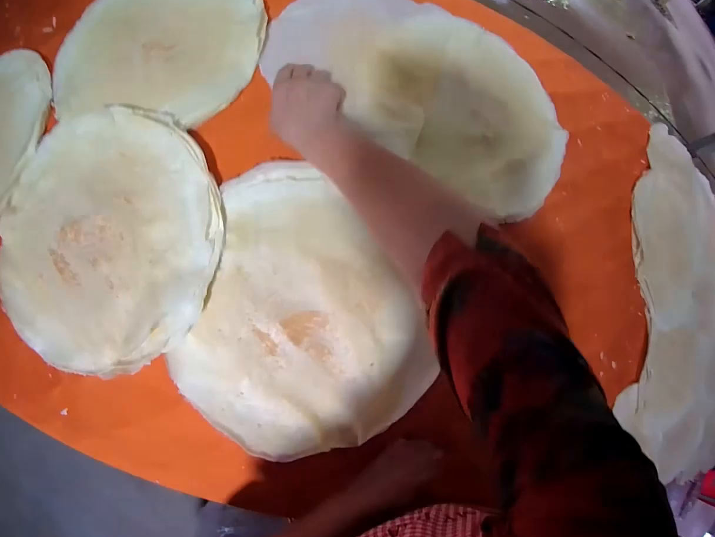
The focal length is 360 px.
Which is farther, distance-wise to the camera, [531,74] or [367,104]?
[531,74]

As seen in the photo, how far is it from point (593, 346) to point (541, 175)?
0.353m

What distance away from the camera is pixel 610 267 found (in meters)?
0.623

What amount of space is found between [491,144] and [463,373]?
453mm

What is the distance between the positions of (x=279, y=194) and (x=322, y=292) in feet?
0.457

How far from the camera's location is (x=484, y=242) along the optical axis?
23.1 cm

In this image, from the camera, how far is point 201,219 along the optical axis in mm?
412

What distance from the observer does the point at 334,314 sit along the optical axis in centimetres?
46.3

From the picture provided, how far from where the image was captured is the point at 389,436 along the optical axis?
46.7 cm

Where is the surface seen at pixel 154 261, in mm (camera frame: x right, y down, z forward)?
(-252, -10, 401)

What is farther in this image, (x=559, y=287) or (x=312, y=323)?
(x=559, y=287)

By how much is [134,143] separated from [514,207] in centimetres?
57.3

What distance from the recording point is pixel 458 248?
23.4 cm

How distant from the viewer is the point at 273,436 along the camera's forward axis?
42.3cm

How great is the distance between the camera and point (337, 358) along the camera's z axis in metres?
0.459

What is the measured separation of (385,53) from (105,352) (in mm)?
608

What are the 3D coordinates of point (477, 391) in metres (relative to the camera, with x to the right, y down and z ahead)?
(0.075, 0.074, 0.203)

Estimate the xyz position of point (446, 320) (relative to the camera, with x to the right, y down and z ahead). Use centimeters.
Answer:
(6.0, 3.4, 23.4)

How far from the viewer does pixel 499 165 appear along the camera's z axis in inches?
21.22

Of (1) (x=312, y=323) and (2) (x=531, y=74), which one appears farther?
(2) (x=531, y=74)

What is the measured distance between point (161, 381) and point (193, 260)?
16.3 centimetres
